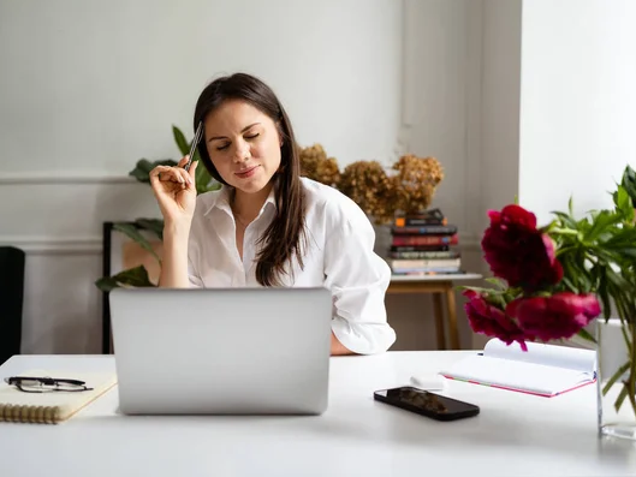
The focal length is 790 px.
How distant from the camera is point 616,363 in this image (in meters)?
1.08

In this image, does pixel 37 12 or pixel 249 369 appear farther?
pixel 37 12

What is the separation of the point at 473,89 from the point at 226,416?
2681 mm

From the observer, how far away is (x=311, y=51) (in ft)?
11.4

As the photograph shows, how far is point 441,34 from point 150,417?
2747mm

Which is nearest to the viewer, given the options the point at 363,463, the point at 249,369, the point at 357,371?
the point at 363,463

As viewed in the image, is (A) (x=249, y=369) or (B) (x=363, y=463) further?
(A) (x=249, y=369)

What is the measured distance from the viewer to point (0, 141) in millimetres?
3395

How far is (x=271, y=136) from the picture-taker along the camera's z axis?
2.01 meters

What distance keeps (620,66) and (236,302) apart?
8.33ft

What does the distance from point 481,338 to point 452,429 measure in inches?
93.1

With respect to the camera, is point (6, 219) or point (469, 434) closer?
point (469, 434)

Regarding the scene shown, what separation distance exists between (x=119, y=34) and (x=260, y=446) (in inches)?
107

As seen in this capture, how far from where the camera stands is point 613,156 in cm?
318

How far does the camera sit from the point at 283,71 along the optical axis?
347 cm

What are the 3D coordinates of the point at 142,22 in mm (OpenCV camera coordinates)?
(-755, -930, 3405)

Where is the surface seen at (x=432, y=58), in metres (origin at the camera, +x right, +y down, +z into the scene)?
(0.51, -0.81, 3.55)

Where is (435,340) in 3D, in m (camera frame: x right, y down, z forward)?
(0.54, 0.47, 3.62)

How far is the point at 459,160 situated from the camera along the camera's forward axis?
3.59 meters

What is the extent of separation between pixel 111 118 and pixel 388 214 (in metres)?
1.27

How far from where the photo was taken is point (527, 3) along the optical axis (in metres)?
3.12

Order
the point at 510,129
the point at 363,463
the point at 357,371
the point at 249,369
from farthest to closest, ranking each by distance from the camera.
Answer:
the point at 510,129 → the point at 357,371 → the point at 249,369 → the point at 363,463

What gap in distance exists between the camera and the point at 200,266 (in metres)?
2.20
